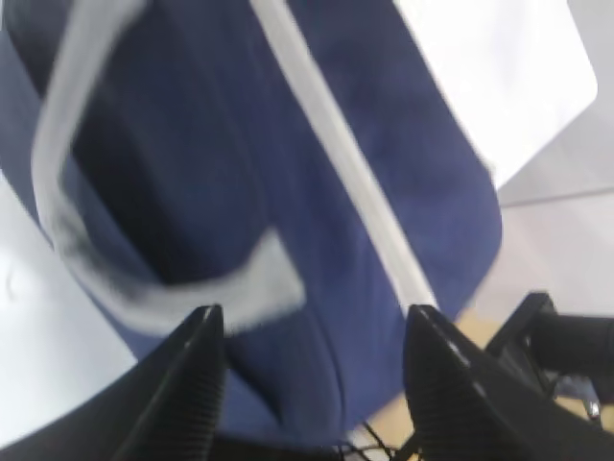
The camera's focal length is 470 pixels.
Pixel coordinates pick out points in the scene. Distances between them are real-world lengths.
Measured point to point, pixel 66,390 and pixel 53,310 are five centimetres apart.
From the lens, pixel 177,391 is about eight centimetres away.
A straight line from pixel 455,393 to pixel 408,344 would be three centimetres long.
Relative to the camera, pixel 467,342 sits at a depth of ten centimetres.
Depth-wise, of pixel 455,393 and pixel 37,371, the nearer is pixel 455,393.
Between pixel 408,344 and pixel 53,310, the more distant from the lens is pixel 53,310.
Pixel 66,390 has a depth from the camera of twenty-seven centimetres.
